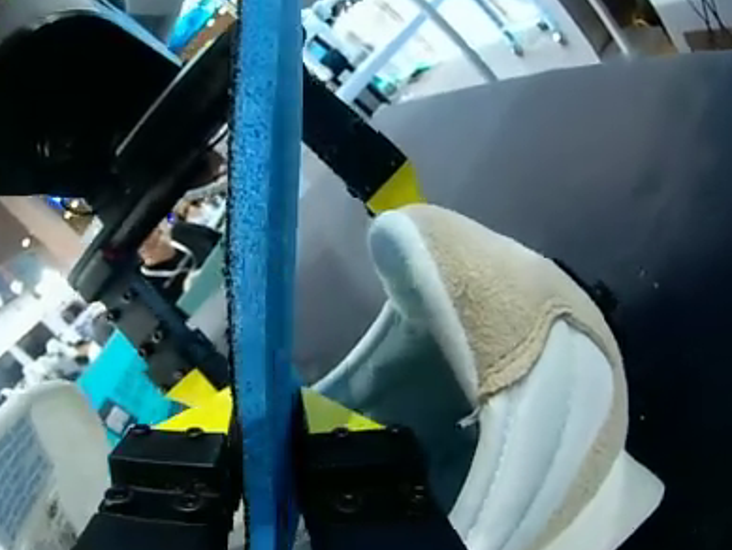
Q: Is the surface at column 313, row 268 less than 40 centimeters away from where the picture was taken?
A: No.
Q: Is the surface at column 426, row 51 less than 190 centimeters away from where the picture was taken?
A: No.
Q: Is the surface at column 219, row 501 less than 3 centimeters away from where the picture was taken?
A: No.
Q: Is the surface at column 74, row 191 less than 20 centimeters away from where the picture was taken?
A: Yes.
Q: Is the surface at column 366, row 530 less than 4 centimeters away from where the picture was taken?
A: No.
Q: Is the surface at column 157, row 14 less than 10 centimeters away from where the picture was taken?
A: No.
